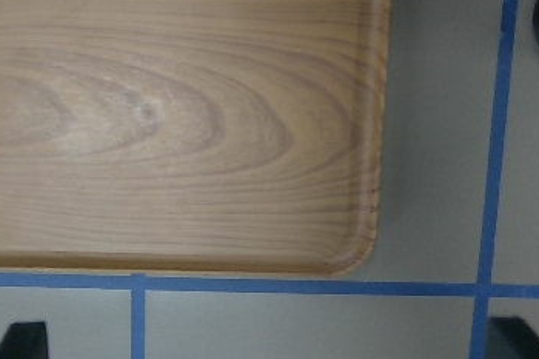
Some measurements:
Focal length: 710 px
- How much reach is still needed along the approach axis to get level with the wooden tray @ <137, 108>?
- Roughly 322 millimetres.
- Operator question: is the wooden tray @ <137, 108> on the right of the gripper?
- No.
